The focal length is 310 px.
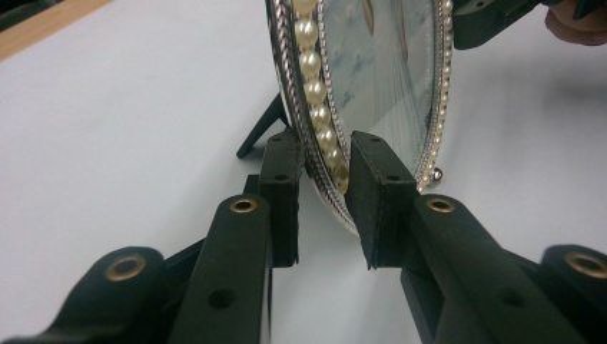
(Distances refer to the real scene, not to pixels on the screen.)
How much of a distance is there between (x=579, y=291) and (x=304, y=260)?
0.13 m

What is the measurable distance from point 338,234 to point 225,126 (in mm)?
118

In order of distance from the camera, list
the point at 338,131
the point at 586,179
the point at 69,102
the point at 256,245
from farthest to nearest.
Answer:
the point at 69,102, the point at 586,179, the point at 338,131, the point at 256,245

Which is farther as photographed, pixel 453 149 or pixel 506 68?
pixel 506 68

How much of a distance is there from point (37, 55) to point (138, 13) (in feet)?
0.35

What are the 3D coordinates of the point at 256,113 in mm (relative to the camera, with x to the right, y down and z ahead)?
(-36, -45, 241)

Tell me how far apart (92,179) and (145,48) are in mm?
160

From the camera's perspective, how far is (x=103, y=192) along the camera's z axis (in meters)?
0.20

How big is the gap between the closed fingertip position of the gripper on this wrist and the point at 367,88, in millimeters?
45

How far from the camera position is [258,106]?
247 millimetres

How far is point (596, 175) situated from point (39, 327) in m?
0.33

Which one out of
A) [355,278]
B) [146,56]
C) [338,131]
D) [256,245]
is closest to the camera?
[256,245]

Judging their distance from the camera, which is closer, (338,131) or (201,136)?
(338,131)

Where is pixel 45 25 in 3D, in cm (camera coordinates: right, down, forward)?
(-29.7, -16.9, 35.4)

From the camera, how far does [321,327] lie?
0.489ft

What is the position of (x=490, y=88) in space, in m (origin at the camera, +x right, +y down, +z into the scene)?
(0.159, -0.071, 0.262)

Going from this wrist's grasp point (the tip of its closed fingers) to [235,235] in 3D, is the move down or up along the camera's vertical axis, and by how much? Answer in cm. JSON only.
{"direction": "down", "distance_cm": 1.8}

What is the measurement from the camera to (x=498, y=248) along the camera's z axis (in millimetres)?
62

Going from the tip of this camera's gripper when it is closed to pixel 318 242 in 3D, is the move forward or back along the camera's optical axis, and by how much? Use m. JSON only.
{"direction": "forward", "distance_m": 0.068}

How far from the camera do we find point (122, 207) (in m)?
0.19

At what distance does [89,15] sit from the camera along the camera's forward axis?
0.34 metres

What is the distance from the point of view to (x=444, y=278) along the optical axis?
6.0 centimetres

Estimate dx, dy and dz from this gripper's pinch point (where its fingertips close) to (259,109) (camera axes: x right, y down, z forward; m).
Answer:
(-0.039, -0.045, 0.137)

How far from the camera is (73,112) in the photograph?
0.792ft

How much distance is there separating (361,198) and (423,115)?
3.95 inches

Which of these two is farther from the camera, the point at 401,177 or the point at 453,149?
the point at 453,149

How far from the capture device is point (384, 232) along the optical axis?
3.25 inches
